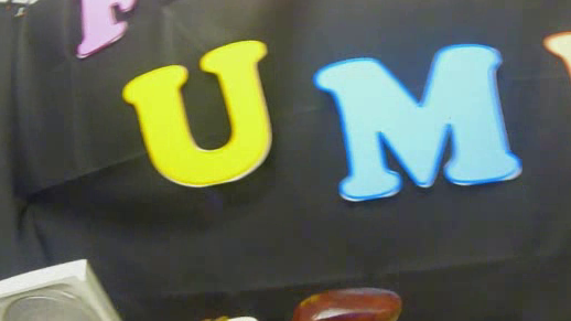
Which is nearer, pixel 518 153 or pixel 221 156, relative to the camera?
pixel 518 153

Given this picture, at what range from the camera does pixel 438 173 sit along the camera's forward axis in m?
0.597

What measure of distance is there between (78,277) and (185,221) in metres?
0.372

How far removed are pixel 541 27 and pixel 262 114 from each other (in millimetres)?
592

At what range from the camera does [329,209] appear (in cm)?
66.0

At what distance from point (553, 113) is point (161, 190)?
2.653ft

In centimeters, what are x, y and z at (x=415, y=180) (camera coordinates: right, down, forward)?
(23.2, 3.3, 61.1)

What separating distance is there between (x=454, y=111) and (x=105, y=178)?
2.487 ft

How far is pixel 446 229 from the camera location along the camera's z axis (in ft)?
1.952

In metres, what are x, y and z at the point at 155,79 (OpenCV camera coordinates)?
(-0.274, -0.208, 0.717)

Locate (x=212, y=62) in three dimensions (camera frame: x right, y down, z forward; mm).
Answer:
(-146, -232, 692)

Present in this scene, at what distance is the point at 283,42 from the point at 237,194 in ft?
1.166

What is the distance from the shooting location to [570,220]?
504 mm

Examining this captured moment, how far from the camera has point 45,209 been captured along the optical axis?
0.827 meters

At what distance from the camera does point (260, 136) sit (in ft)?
2.233

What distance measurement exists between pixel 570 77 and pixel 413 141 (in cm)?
36.2

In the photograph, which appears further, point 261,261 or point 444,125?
point 261,261

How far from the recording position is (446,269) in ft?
1.953

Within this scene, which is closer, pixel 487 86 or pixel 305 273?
pixel 487 86

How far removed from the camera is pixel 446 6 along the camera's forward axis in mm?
571

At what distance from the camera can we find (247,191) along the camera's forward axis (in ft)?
2.302
